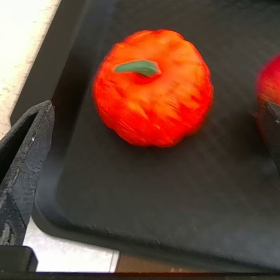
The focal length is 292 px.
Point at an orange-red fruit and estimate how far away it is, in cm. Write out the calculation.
Pixel: (153, 88)
Edges: (102, 120), (202, 58)
Span in pixels = √((202 − 102)² + (120 − 58)²) = 118 px
Physical span ≈ 7.9 cm
Depth = focal length × physical span / span in pixels = 292 × 7.9 / 118 = 19.5 cm
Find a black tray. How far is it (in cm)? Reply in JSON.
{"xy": [160, 208], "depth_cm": 20.6}
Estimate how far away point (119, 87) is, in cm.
18.5
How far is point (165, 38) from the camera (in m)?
0.20
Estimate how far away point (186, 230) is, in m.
0.20
